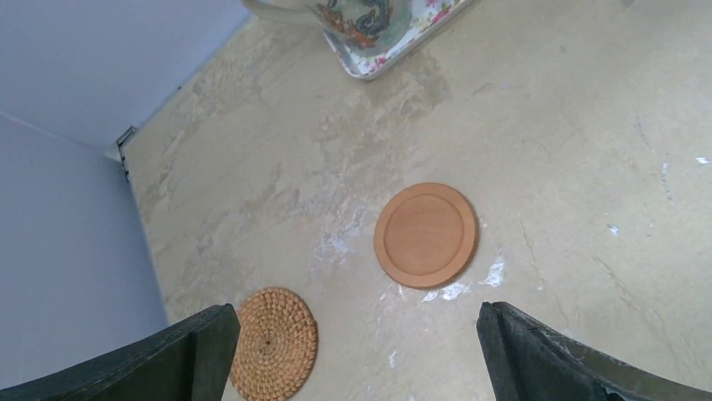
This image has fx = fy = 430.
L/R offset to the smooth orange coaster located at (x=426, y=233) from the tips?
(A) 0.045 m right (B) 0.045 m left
A
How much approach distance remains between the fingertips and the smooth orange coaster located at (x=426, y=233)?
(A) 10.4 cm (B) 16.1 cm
B
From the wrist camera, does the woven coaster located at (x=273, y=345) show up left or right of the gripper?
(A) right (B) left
B
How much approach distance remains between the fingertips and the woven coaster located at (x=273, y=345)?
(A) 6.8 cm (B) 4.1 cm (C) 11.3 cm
C
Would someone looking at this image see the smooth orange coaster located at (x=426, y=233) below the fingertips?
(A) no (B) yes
A
